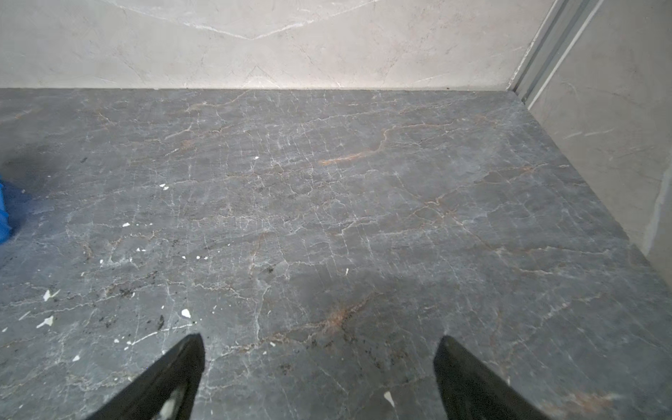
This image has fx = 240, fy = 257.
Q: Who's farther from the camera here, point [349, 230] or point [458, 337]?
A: point [349, 230]
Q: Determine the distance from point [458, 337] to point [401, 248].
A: 0.074 m
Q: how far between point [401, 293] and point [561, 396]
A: 0.108 m
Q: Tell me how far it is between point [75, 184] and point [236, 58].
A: 0.277 m
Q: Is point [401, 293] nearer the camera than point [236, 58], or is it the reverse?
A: point [401, 293]
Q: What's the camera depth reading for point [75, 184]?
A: 0.261 m
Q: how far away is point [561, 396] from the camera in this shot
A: 0.162 m
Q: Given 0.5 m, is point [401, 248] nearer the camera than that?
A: yes
